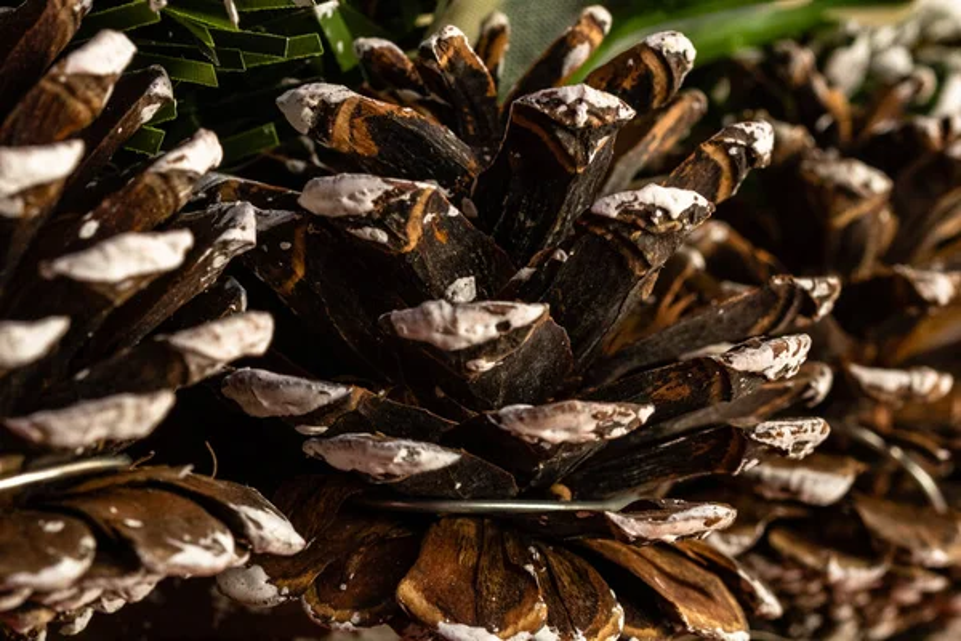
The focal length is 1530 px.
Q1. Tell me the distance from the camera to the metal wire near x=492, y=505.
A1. The distance from the camera to the metal wire near x=492, y=505 is 13.2 cm.

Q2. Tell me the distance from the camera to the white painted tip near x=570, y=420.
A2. The distance from the camera to the white painted tip near x=570, y=420 is 12.2 cm.

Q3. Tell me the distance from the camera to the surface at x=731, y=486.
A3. The distance from the camera to the surface at x=731, y=486 is 17.1 cm.

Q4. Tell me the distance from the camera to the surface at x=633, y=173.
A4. The distance from the camera to the surface at x=633, y=173 is 15.1 cm.

